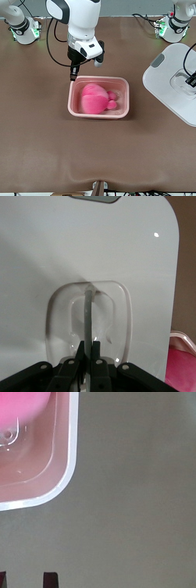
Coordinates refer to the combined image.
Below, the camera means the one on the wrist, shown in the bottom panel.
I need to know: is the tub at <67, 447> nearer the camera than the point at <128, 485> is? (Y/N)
Y
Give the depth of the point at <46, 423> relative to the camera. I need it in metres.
0.410 metres
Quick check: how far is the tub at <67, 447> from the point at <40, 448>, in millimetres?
81 millimetres
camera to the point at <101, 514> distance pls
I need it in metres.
0.606 metres
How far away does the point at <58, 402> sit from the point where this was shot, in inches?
14.4 inches
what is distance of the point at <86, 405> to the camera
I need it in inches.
20.0 inches
